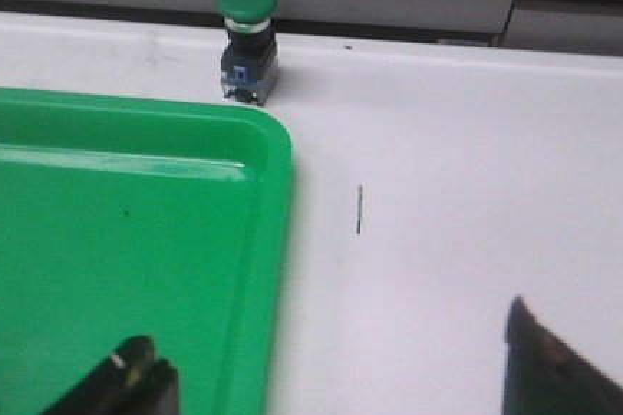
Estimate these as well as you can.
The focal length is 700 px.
Where does the green button sit laterally compared with the fingertips (inches)? Reply in plain English. To line the gripper up with the green button, it needs to move 2.0 inches to the left.
How much more forward travel do the fingers need to be level with the green button (inches)? Reply in plain English. The approach-axis offset between the TCP and the green button is 13.9 inches.
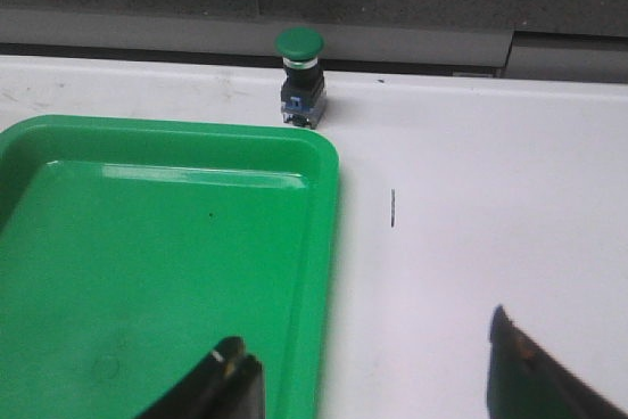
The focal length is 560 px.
Where does the green cap sit laterally compared with the fingertips (inches)? Reply in plain English. To line the gripper up with the green cap, it needs to move 2.1 inches to the left.
How much more forward travel do the fingers need to be level with the green cap (inches)? Reply in plain English. The approach-axis offset between the TCP and the green cap is 14.2 inches.
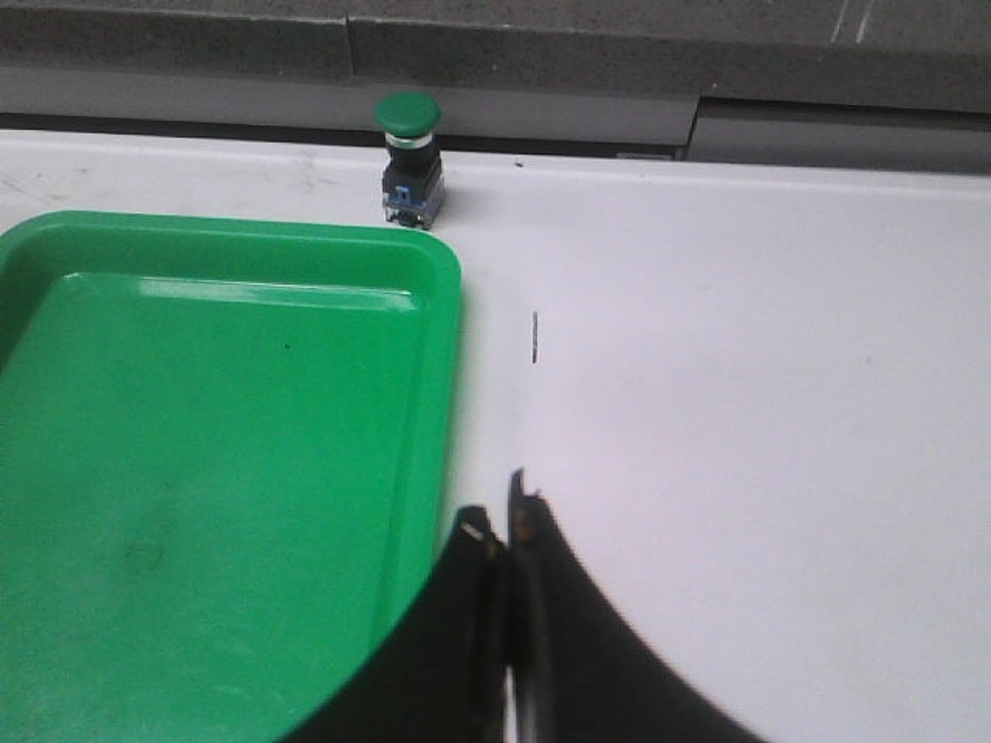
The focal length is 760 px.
Where does the green cap sit laterally compared with the fingertips (inches)? Reply in plain English. To line the gripper up with the green cap, it needs to move 2.1 inches to the left.
How much more forward travel do the fingers need to be level with the green cap (inches)? Reply in plain English. The approach-axis offset between the TCP and the green cap is 14.2 inches.
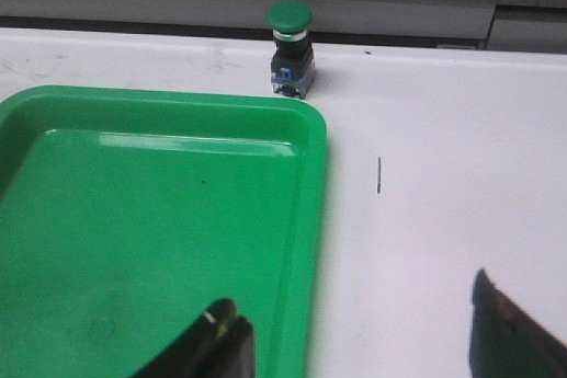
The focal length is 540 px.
Where does the green cap sit laterally compared with the fingertips (inches)? Reply in plain English. To line the gripper up with the green cap, it needs to move 2.1 inches to the left.
How much more forward travel do the fingers need to be level with the green cap (inches)? Reply in plain English. The approach-axis offset between the TCP and the green cap is 14.1 inches.
